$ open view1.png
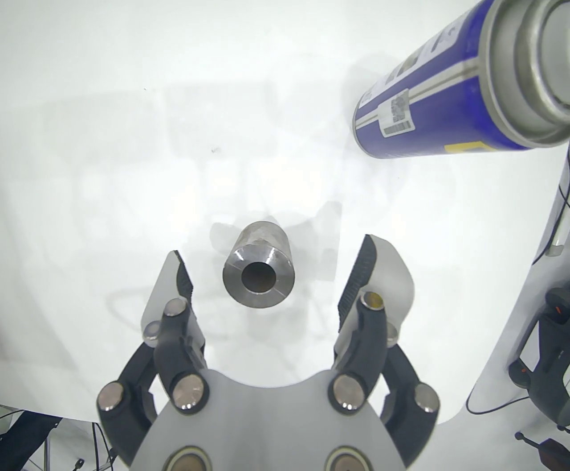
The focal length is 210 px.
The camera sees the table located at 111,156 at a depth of 140 mm.
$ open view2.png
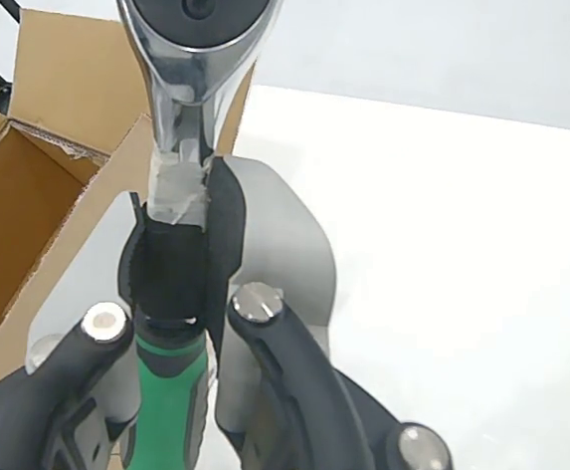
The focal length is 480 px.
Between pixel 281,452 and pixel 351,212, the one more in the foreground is pixel 281,452.
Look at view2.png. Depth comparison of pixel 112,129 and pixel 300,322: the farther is pixel 112,129.
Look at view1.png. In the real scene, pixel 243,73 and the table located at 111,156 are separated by 103 mm, point to point.
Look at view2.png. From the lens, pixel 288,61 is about 1435 mm away.
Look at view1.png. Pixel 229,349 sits 196 mm from the camera.
